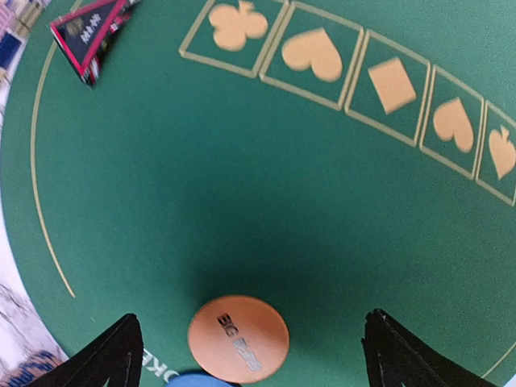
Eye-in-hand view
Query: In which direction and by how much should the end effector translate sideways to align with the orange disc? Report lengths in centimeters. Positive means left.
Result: 0.7
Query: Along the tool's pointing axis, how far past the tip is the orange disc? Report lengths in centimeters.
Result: 1.5
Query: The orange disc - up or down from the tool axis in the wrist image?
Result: down
